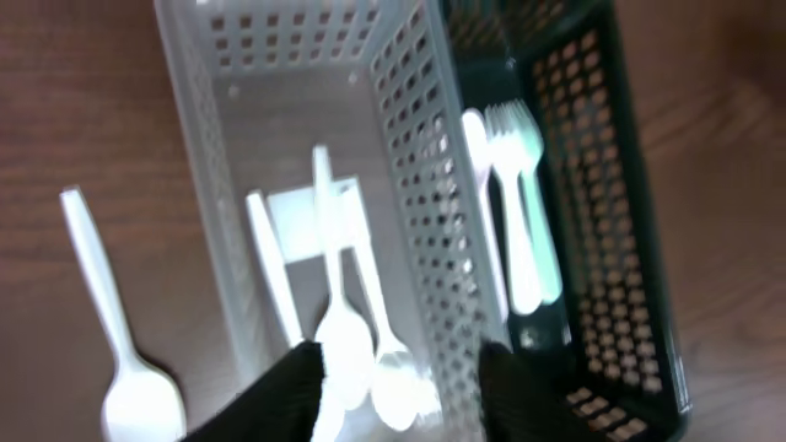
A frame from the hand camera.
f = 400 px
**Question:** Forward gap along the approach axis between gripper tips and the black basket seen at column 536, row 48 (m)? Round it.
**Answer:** 0.24 metres.

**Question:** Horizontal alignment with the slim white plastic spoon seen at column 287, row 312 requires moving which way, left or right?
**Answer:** Left.

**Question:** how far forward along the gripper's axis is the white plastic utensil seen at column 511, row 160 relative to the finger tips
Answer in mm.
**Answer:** 211 millimetres.

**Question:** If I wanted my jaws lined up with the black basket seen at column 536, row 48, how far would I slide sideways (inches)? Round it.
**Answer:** 4 inches to the right.

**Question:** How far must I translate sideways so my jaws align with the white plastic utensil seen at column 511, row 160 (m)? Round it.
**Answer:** 0.09 metres to the right.

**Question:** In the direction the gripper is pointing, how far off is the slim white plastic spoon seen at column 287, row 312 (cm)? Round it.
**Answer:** 13 centimetres.

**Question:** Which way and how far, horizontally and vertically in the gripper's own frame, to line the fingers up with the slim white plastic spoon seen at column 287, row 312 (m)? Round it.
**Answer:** 0.07 metres to the left, then 0.09 metres down.

